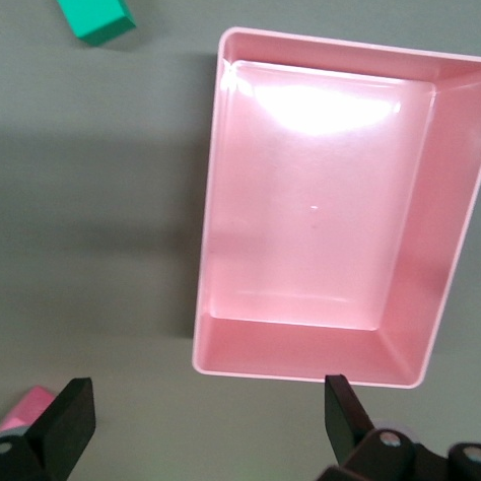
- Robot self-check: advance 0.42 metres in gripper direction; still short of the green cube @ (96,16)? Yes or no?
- no
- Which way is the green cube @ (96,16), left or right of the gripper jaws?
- left
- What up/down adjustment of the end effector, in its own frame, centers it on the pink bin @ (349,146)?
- up 12.9 centimetres
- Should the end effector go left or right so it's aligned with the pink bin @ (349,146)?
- right
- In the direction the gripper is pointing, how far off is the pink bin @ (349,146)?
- 27.8 centimetres
